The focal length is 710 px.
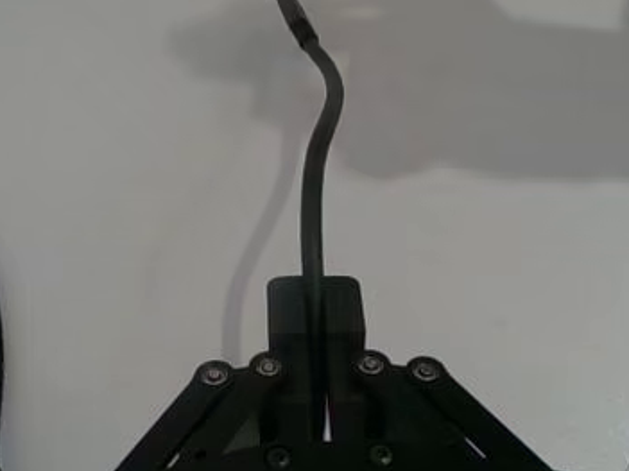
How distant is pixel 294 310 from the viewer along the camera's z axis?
0.531ft

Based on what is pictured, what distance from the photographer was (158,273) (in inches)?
9.12

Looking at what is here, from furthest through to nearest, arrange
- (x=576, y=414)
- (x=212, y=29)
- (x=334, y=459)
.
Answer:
(x=212, y=29), (x=576, y=414), (x=334, y=459)

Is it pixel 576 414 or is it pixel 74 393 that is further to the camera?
pixel 74 393

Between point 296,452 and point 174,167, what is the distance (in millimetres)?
160

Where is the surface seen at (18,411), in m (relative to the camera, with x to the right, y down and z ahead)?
(-0.092, 0.054, 0.214)

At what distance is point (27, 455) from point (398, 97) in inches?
6.71

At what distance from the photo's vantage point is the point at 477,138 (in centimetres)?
24.2

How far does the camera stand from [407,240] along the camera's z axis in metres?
0.226

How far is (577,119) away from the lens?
24.1 centimetres

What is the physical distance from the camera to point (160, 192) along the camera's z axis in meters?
0.248

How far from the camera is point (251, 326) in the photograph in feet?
0.714

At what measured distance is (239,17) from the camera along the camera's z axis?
0.286 m

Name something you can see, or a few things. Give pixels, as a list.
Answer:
- cable (316, 201)

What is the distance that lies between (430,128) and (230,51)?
8.7 centimetres

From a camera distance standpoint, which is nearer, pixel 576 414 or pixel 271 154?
pixel 576 414

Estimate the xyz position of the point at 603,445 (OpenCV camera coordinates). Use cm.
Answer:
(7.7, 5.6, 18.9)
